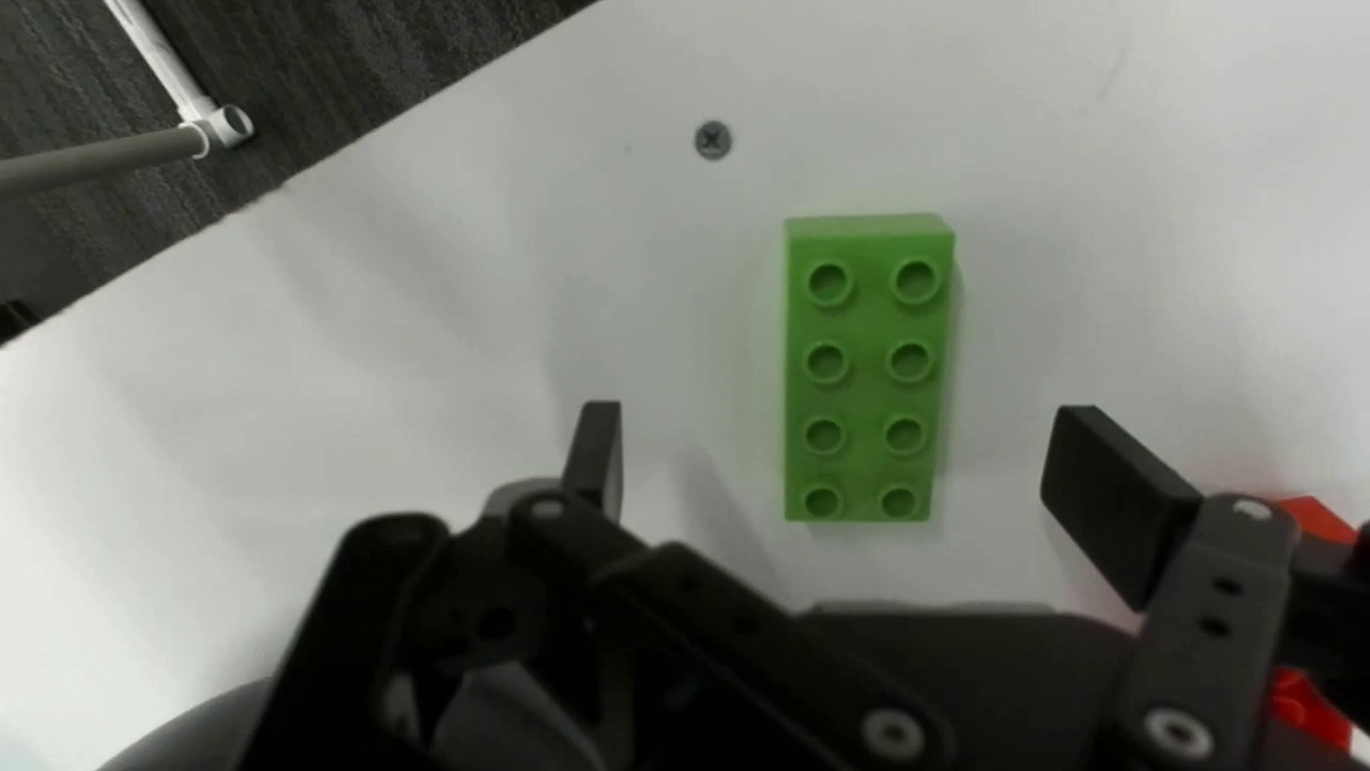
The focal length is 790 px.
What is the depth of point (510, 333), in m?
0.185
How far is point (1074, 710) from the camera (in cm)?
8.0
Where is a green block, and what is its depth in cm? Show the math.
Location: (870, 376)
Edges: (785, 367), (951, 369)
Size in the image = sqrt((951 - 785)**2 + (369 - 367)**2) = 166 px
Physical size ~ 3.4 cm
Distance = focal length * physical size / size in the image = 790 * 3.4 / 166 = 16.2 cm
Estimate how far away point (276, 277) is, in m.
0.186
